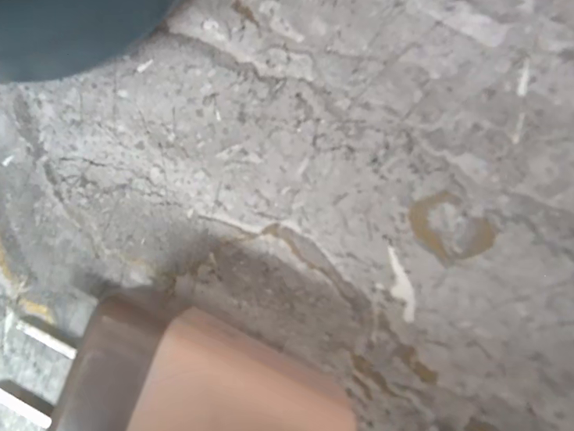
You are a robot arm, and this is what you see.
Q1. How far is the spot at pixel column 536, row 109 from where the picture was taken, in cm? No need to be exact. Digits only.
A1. 11

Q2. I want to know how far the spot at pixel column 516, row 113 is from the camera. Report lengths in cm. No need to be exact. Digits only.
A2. 11

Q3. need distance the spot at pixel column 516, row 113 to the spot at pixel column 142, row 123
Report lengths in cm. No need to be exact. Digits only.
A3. 7

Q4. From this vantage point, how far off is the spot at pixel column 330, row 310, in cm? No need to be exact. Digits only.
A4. 11

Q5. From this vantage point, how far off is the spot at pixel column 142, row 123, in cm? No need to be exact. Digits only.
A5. 11

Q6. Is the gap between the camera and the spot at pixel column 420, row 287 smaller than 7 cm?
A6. no

